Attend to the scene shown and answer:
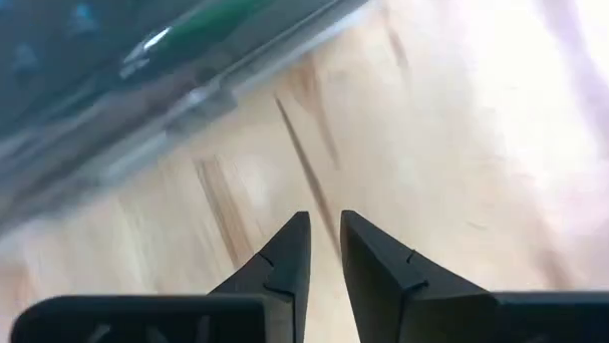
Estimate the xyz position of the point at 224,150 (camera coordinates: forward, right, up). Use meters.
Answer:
(0.145, -0.036, 0.009)

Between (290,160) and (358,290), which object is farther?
(290,160)

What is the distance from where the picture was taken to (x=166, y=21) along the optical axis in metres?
0.142

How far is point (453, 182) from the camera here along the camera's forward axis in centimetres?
13.9

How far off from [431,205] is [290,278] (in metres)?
0.096

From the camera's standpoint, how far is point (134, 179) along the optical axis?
14.6cm

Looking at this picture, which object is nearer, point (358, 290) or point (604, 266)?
point (358, 290)

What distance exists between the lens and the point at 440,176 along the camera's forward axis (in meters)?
0.139

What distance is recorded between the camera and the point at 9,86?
0.144m

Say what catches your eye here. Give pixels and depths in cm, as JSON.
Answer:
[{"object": "green marker", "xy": [207, 30], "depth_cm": 14.3}]

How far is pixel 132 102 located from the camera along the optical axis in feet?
0.472

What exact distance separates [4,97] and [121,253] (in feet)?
0.287

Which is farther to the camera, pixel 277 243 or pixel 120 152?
pixel 120 152

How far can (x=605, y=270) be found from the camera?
0.135 m

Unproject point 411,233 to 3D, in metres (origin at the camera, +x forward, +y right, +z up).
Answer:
(0.140, 0.046, -0.026)

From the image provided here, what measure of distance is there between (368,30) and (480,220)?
94mm

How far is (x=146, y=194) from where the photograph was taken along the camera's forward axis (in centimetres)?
14.6
